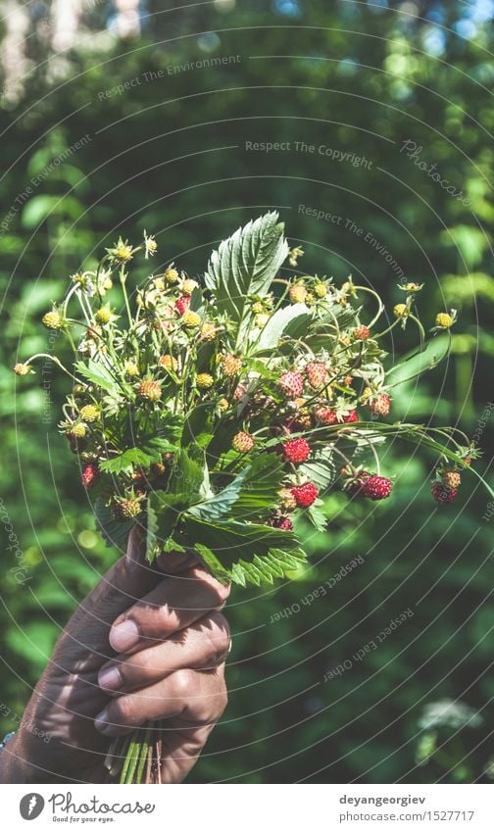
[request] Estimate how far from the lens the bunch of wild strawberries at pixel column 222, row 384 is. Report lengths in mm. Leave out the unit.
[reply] 590
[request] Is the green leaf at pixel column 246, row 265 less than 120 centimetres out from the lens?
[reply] Yes.
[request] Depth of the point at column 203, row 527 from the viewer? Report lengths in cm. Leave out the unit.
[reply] 59.0
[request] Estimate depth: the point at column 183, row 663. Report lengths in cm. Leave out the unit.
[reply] 63.7
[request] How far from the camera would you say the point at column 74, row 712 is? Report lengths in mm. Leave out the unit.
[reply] 665
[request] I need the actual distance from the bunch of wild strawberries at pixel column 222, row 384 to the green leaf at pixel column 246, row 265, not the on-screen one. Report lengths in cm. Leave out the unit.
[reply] 5.5
